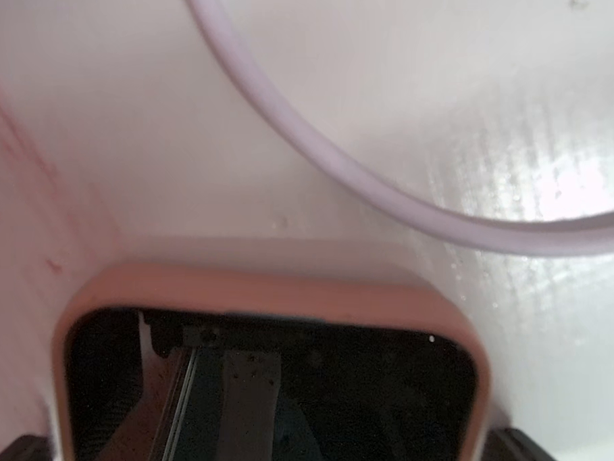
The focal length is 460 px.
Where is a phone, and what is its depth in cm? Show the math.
Location: (275, 411)
Endpoints: (60, 433), (483, 433)
Size in pixels = 483 - 60 = 423 px
Actual size ≈ 8.0 cm
Distance from the camera = focal length * actual size / size in pixels = 460 * 8.0 / 423 = 8.7 cm
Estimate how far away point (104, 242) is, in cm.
8.3
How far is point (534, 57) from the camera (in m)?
0.070
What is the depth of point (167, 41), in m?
0.071
